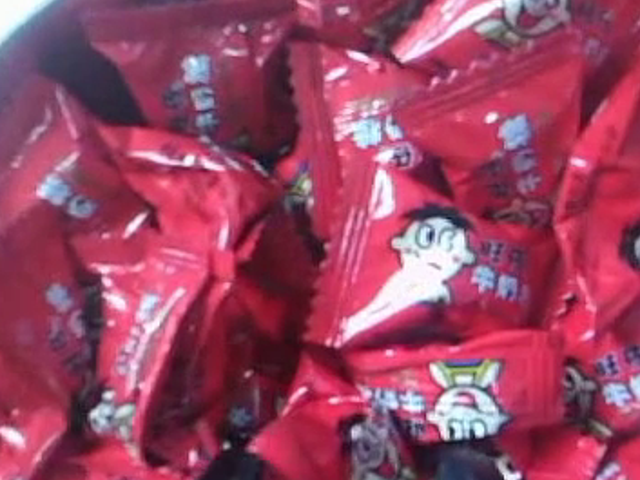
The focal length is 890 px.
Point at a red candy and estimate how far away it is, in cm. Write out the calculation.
Pixel: (198, 62)
Endpoints: (187, 2), (203, 135)
Size in the image = √((203 − 187)² + (135 − 2)²) = 134 px
Real size ≈ 2.1 cm
Distance from the camera = focal length × real size / size in the image = 890 × 2.1 / 134 = 13.9 cm
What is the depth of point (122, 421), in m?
0.132
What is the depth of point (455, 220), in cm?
13.7
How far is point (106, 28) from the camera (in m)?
0.137
